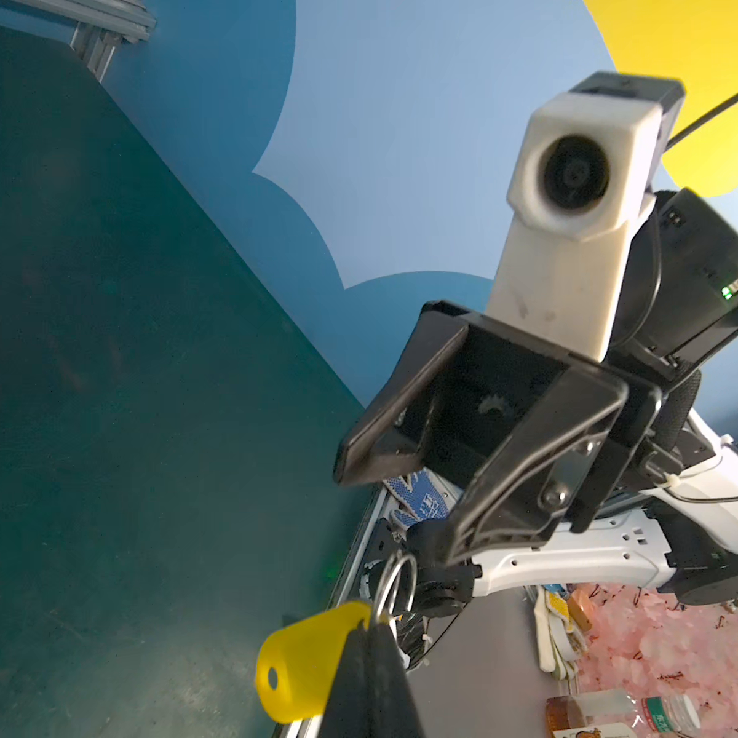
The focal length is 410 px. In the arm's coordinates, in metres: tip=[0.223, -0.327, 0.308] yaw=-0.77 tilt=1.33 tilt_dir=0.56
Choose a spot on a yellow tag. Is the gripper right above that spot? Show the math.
Yellow tag: at (300, 652)
Where the gripper would land: (327, 665)
Error right in the picture ≈ -0.006 m
Error up in the picture ≈ 0.002 m
Picture right, in the arm's axes = (cos(yaw), sin(yaw)) = (cos(-0.77), sin(-0.77)) = (0.718, -0.696)
Picture up, in the arm's axes = (-sin(yaw), cos(yaw)) = (0.696, 0.718)
Move = error right * picture right + error up * picture up = -0.006 * (0.718, -0.696) + 0.002 * (0.696, 0.718) = (-0.003, 0.006) m
New position = tip + move = (0.223, -0.327) + (-0.003, 0.006) = (0.220, -0.321) m
Distance to move = sqrt((-0.003)^2 + 0.006^2) = 0.007 m
Lined up (within 0.02 m)? 0.007 < 0.02, so yes
